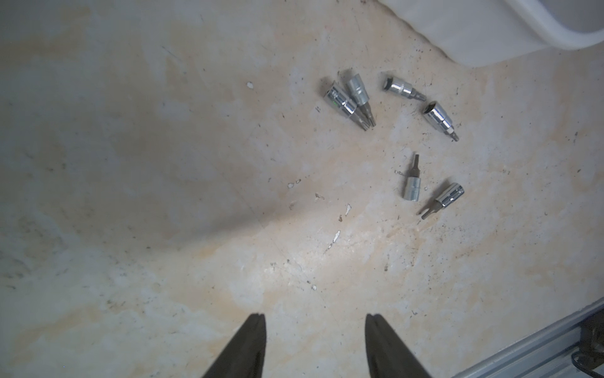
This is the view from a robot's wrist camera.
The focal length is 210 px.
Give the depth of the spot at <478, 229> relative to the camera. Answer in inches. 7.7 inches
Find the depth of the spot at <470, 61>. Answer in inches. 5.9 inches
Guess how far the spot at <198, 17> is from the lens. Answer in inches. 4.7 inches
